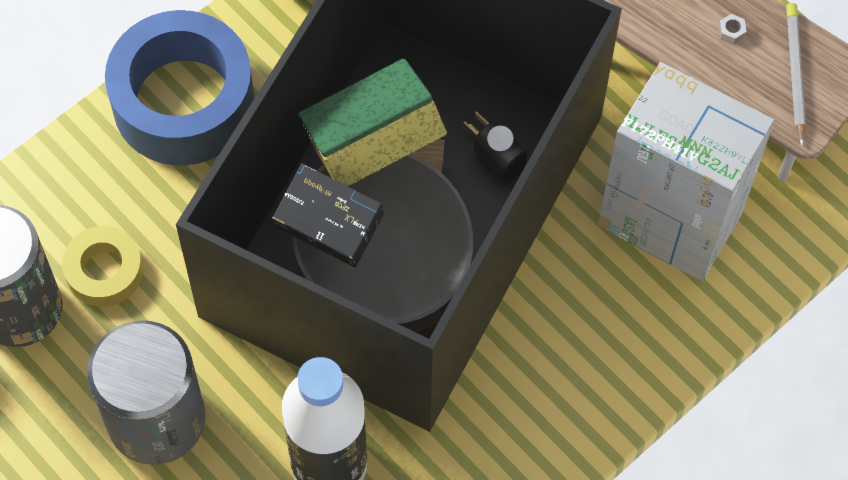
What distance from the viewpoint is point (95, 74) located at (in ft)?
8.93

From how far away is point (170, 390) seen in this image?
4.683 ft

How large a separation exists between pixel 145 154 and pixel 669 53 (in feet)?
1.38

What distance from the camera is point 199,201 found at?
1.42m

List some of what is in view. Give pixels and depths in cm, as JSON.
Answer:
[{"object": "nut", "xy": [735, 23], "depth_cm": 159.6}, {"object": "box", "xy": [328, 215], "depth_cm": 145.0}]

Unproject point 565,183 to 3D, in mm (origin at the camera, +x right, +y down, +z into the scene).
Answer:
(112, -45, 1619)

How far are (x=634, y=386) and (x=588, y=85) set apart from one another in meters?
0.23

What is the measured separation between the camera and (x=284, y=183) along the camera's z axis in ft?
5.28

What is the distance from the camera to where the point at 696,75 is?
1.58 m

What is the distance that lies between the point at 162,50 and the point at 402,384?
362 millimetres

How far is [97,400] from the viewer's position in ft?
4.68

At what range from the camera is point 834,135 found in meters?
1.56

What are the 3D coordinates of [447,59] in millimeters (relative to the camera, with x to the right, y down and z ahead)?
(19, -146, 1661)

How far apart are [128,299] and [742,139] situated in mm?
484

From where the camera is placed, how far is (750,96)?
5.169 feet

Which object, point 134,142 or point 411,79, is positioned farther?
point 134,142

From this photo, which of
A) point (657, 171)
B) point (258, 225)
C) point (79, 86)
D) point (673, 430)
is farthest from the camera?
point (79, 86)

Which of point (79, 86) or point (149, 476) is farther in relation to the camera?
point (79, 86)
